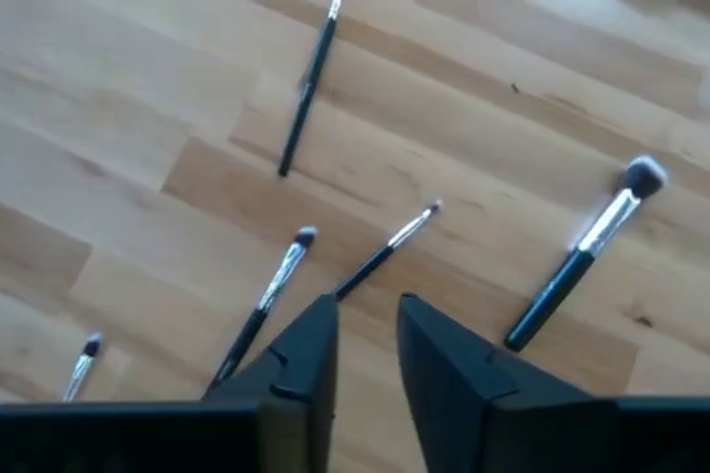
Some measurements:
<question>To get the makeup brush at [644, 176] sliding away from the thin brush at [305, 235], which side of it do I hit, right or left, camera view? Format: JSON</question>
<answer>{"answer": "left"}</answer>
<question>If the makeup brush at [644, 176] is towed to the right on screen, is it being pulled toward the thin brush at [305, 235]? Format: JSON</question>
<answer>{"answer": "no"}</answer>
